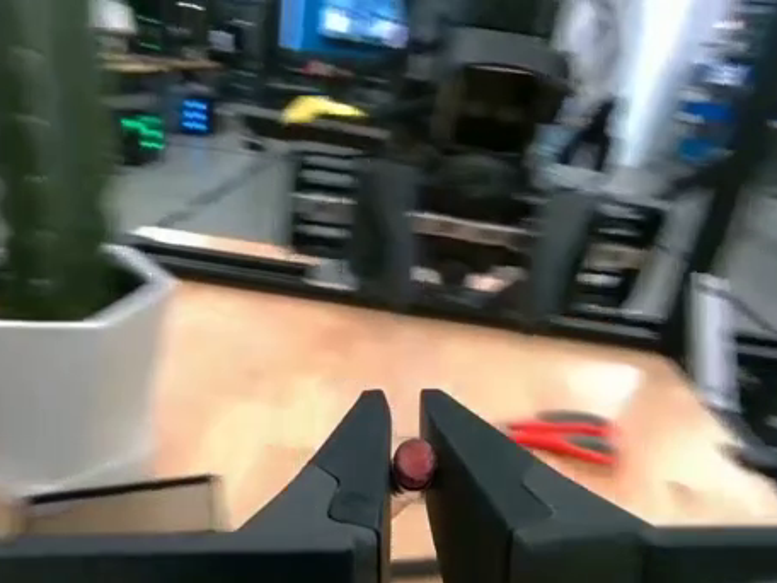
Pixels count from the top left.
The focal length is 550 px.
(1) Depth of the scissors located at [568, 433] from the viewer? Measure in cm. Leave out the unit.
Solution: 47.4
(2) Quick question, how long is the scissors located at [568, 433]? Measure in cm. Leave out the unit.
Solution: 7.8
